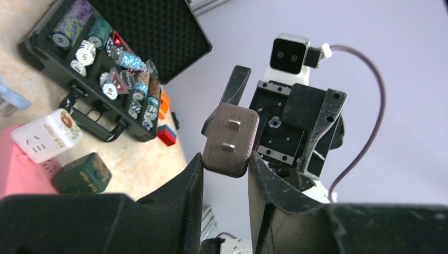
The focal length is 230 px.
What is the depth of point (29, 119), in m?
0.38
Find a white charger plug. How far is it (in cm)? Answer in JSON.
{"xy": [45, 137], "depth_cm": 31.8}
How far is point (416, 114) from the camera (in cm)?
72.7
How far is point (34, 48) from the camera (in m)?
0.38
